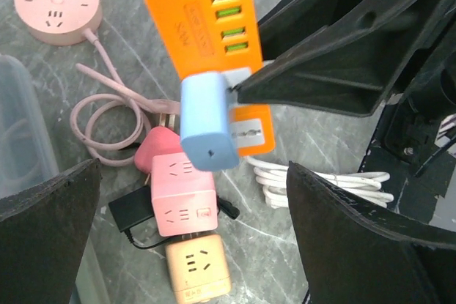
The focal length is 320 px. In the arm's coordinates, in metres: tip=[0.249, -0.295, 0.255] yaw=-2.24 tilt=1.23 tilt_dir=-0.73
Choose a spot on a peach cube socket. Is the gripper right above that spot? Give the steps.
Peach cube socket: pixel (197, 269)
Where the gripper would land: (173, 202)
Offset right in the picture ≈ 0.028 m
Offset up in the picture ≈ -0.060 m
Picture right, in the arm's axes = (cos(yaw), sin(yaw)) = (cos(-2.24), sin(-2.24)) = (-0.620, -0.784)
Picture up, in the arm's axes = (-sin(yaw), cos(yaw)) = (0.784, -0.620)
Move = offset right × picture right + offset up × picture up = 0.028 × (-0.620, -0.784) + (-0.060) × (0.784, -0.620) = (-0.064, 0.015) m
New position = tip + move = (0.249, -0.295) + (-0.064, 0.015) = (0.185, -0.280) m
Length of the move = √((-0.064)² + 0.015²) = 0.066 m
Lined up (within 0.02 m)? 0.066 ≥ 0.02, so no
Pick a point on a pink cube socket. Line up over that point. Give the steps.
Pink cube socket: pixel (184, 194)
Where the gripper would land: (173, 202)
Offset right in the picture ≈ 0.009 m
Offset up in the picture ≈ 0.006 m
Picture right, in the arm's axes = (cos(yaw), sin(yaw)) = (cos(-2.24), sin(-2.24)) = (-0.620, -0.784)
Picture up, in the arm's axes = (-sin(yaw), cos(yaw)) = (0.784, -0.620)
Move = offset right × picture right + offset up × picture up = 0.009 × (-0.620, -0.784) + 0.006 × (0.784, -0.620) = (-0.001, -0.011) m
New position = tip + move = (0.249, -0.295) + (-0.001, -0.011) = (0.248, -0.306) m
Length of the move = √((-0.001)² + (-0.011)²) = 0.011 m
Lined up before moving (within 0.02 m)? 0.011 < 0.02, so yes
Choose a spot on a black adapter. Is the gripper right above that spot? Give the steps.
Black adapter: pixel (134, 212)
Where the gripper would land: (173, 202)
Offset right in the picture ≈ -0.038 m
Offset up in the picture ≈ -0.005 m
Picture right, in the arm's axes = (cos(yaw), sin(yaw)) = (cos(-2.24), sin(-2.24)) = (-0.620, -0.784)
Picture up, in the arm's axes = (-sin(yaw), cos(yaw)) = (0.784, -0.620)
Move = offset right × picture right + offset up × picture up = -0.038 × (-0.620, -0.784) + (-0.005) × (0.784, -0.620) = (0.020, 0.033) m
New position = tip + move = (0.249, -0.295) + (0.020, 0.033) = (0.269, -0.262) m
Length of the move = √(0.020² + 0.033²) = 0.039 m
Lined up (within 0.02 m)? 0.039 ≥ 0.02, so no
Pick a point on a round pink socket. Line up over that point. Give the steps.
Round pink socket: pixel (58, 4)
Where the gripper would land: (173, 202)
Offset right in the picture ≈ -0.150 m
Offset up in the picture ≈ 0.242 m
Picture right, in the arm's axes = (cos(yaw), sin(yaw)) = (cos(-2.24), sin(-2.24)) = (-0.620, -0.784)
Picture up, in the arm's axes = (-sin(yaw), cos(yaw)) = (0.784, -0.620)
Move = offset right × picture right + offset up × picture up = -0.150 × (-0.620, -0.784) + 0.242 × (0.784, -0.620) = (0.283, -0.032) m
New position = tip + move = (0.249, -0.295) + (0.283, -0.032) = (0.532, -0.327) m
Length of the move = √(0.283² + (-0.032)²) = 0.285 m
Lined up before moving (within 0.02 m)? 0.285 ≥ 0.02, so no
